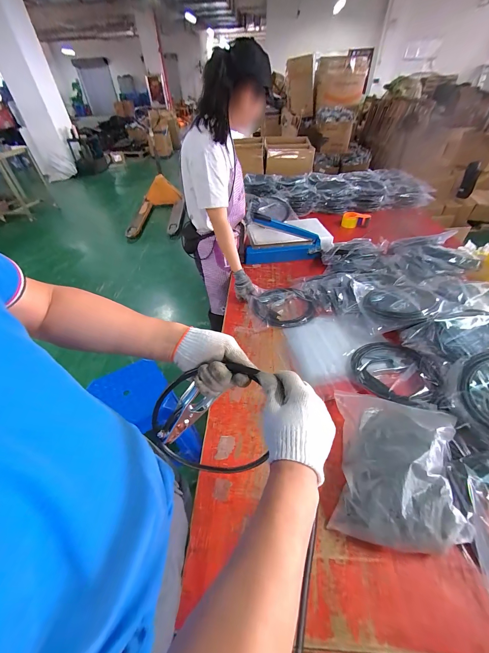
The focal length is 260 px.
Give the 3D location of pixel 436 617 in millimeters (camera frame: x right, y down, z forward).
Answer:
(336, 509, 452)

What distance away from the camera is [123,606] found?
0.942 feet

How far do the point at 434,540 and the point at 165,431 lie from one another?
1.765 ft

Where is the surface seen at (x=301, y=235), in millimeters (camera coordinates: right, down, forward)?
(286, -454, 1294)

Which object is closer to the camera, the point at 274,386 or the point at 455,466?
the point at 274,386

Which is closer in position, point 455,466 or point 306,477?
point 306,477

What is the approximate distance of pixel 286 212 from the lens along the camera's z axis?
1.586 m

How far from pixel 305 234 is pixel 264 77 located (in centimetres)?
61.0

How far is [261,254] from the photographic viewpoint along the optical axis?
1314 mm

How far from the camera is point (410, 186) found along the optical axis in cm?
172.1

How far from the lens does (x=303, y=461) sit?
29.8 centimetres

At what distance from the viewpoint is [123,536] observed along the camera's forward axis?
29.1cm

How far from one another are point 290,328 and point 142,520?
752mm

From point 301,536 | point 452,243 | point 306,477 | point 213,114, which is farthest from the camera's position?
point 452,243

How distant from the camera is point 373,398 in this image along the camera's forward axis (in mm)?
717

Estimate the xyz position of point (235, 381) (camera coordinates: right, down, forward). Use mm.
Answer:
(-14, 87, 408)

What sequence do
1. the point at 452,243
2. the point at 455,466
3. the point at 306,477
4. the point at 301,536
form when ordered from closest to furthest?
the point at 301,536 → the point at 306,477 → the point at 455,466 → the point at 452,243

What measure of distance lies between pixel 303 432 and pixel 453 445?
567 millimetres

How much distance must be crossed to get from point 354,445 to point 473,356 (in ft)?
1.349

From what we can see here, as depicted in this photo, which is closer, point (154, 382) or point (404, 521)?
point (404, 521)

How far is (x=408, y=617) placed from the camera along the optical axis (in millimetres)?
453

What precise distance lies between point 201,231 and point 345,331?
0.766 meters

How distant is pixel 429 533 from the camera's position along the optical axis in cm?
48.3
